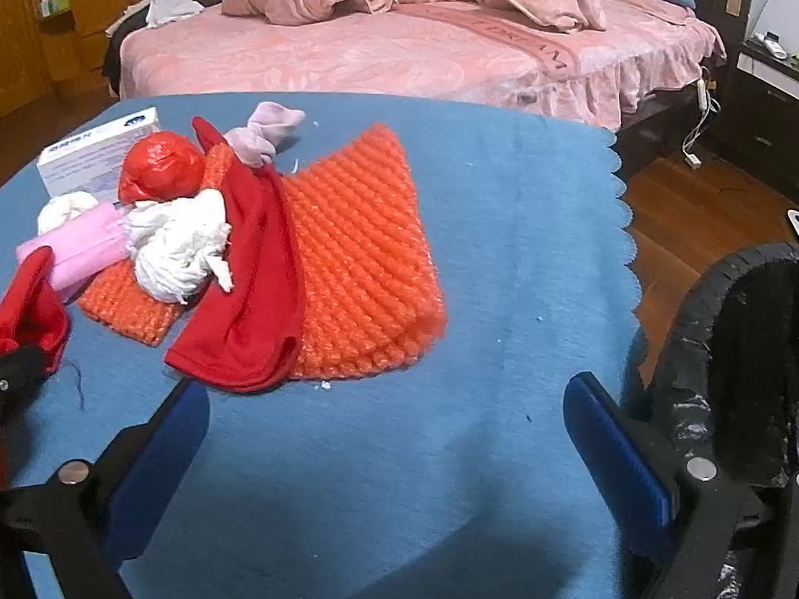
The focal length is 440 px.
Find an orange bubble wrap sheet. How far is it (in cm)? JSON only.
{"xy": [376, 311], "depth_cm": 17.8}
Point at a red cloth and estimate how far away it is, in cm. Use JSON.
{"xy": [240, 340], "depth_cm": 18.0}
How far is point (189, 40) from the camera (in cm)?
90.5
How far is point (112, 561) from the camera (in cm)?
5.3
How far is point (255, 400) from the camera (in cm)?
17.7
